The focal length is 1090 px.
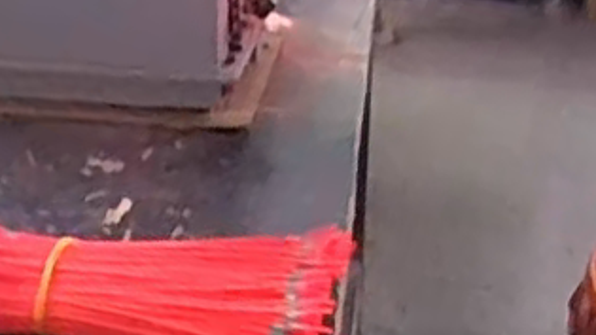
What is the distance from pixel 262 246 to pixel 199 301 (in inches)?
2.24

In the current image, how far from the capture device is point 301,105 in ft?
3.302

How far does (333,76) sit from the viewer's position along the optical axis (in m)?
1.038

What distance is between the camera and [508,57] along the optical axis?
255.6 centimetres

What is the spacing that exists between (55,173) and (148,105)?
0.359 feet

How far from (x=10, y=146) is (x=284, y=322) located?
1.189 feet

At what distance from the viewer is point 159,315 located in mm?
629

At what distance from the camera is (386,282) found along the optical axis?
1.564 meters

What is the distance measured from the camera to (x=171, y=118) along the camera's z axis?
0.932 m

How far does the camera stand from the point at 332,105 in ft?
3.331

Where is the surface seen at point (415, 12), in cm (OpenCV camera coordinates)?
(28.9, -38.2, 268.5)

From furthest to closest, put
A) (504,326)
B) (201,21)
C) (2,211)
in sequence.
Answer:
(504,326)
(201,21)
(2,211)

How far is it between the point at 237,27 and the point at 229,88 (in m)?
0.071

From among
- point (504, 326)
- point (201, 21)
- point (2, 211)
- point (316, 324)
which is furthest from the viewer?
point (504, 326)

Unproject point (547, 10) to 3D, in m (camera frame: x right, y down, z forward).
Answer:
(0.632, -0.399, 2.732)

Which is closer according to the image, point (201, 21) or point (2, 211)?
point (2, 211)

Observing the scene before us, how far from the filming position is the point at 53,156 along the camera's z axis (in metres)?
0.887

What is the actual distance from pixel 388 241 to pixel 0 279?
0.972m

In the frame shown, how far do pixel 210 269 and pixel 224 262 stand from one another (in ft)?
0.033

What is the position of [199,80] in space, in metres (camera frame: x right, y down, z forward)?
(-0.082, -0.073, 0.934)

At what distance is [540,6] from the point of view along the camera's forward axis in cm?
277.8
